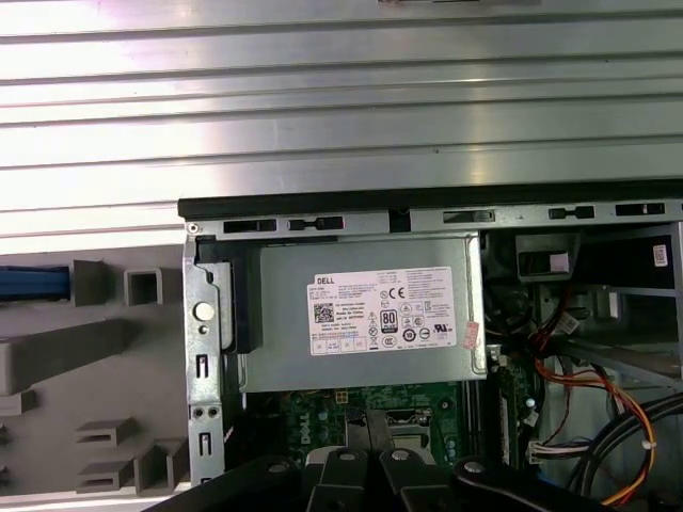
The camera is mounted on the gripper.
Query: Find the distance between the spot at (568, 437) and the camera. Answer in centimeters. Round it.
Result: 36 cm
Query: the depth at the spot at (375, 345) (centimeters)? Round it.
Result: 22 cm
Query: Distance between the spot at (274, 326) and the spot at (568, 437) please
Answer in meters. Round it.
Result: 0.29 m
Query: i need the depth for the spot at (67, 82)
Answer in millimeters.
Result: 382 mm
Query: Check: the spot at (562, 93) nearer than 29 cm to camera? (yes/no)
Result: no
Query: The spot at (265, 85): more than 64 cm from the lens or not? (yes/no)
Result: no
